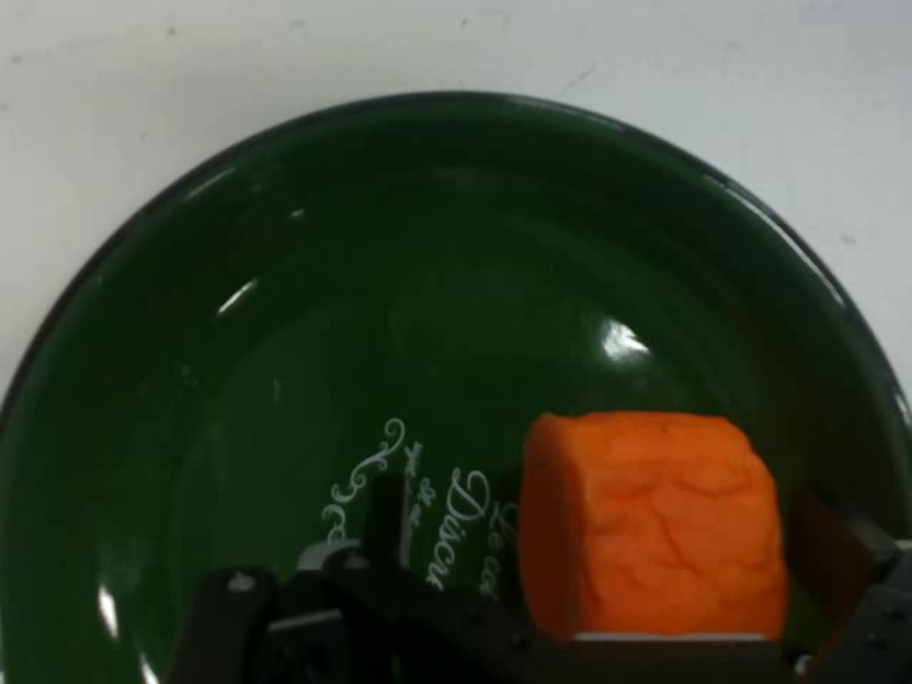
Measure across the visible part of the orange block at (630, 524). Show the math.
Physical span ≈ 6.1 cm
Endpoints: (519, 524), (781, 526)
Span in pixels = √((781 − 519)² + (526 − 524)²) = 262 px
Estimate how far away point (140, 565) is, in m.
0.222
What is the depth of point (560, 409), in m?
0.237
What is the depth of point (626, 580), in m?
0.171
